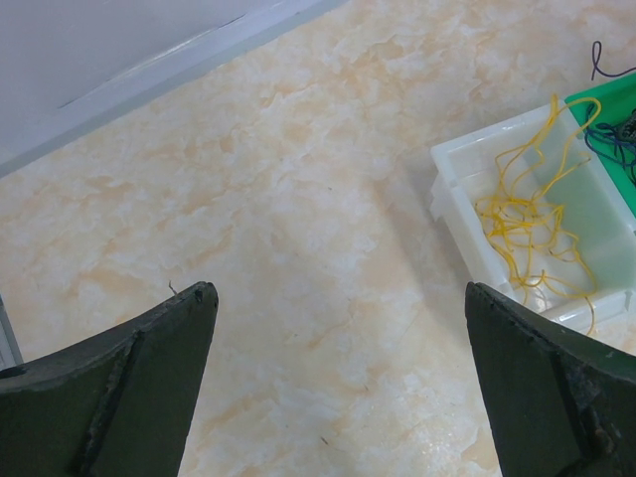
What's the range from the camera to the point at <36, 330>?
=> 413 mm from the camera.
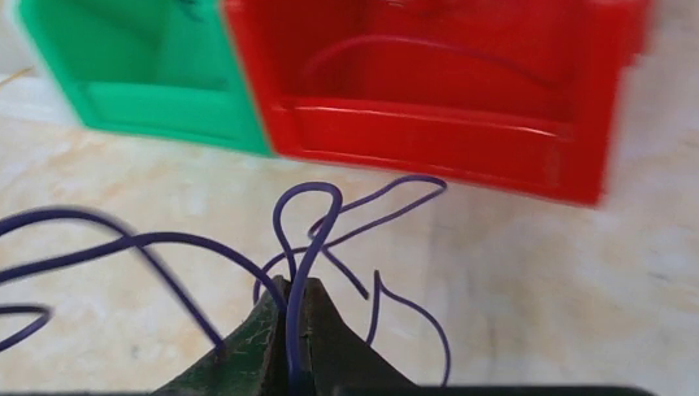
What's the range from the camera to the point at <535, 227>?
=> 206 mm from the camera.
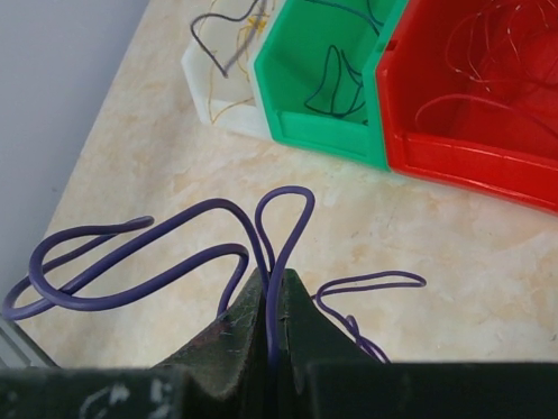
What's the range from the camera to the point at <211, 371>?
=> 71 mm from the camera.
